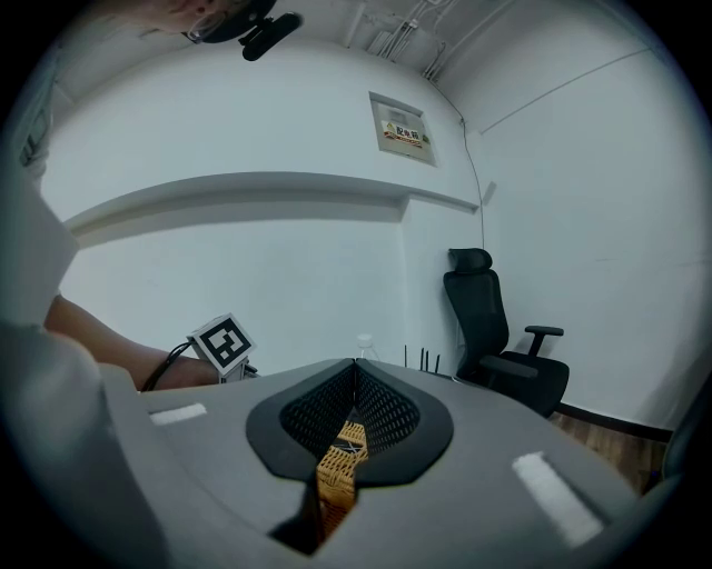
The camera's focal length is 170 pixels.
From the lens, the posted notice at (402, 136) is about 85.1 cm away.
The surface at (446, 297) has a depth from the camera of 93.6 cm.
The estimated distance from the surface at (446, 297) to the posted notice at (402, 136) is 105.2 cm.
